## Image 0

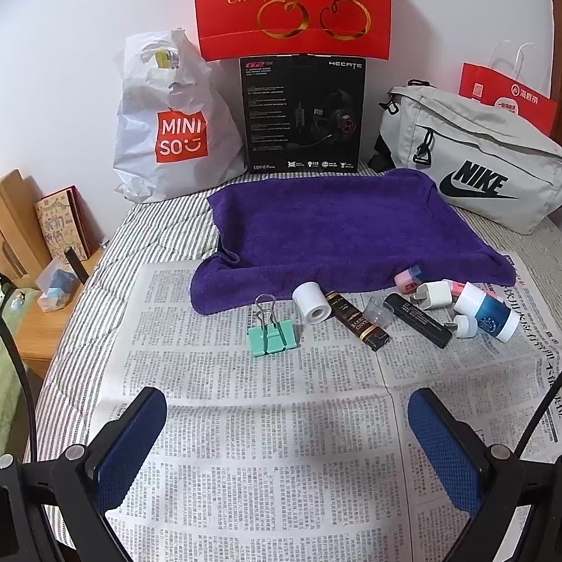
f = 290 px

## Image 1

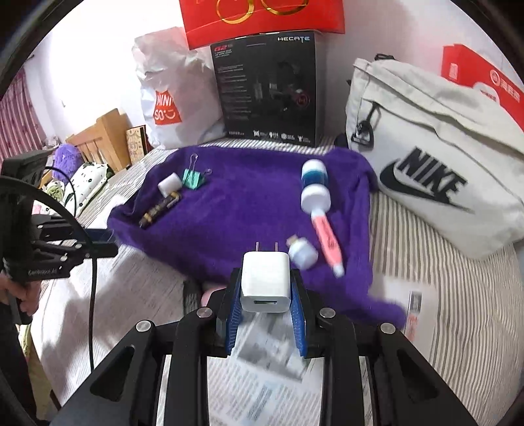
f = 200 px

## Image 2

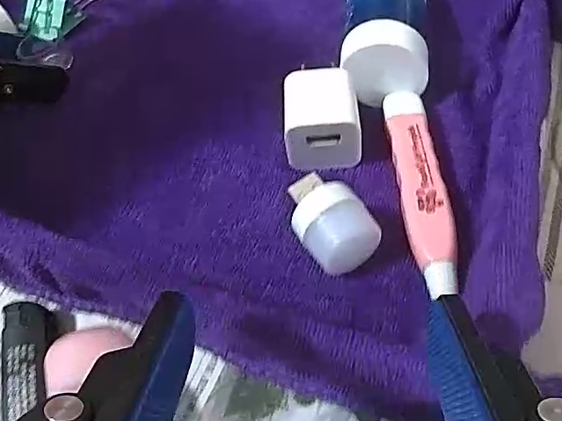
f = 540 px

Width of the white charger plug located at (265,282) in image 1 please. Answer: 0.026 m.
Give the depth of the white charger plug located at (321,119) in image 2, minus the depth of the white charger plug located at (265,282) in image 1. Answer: 0.086 m.
